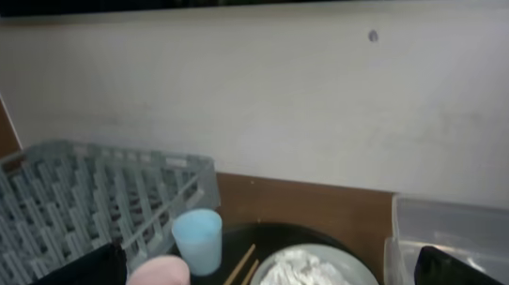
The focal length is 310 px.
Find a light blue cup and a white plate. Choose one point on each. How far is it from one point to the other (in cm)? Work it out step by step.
Light blue cup: pixel (197, 225), depth ~ 49.1 cm
White plate: pixel (349, 266), depth ~ 47.4 cm
Offset in the image plane ~ 24.8 cm
Depth offset = 49.1 - 47.4 = 1.7 cm
Straight-line distance = sqrt(offset in the image plane**2 + depth offset**2) = sqrt(24.8**2 + 1.7**2) = 24.9 cm
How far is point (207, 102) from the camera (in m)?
0.72
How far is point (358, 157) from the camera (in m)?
0.67
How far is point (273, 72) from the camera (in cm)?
64.1
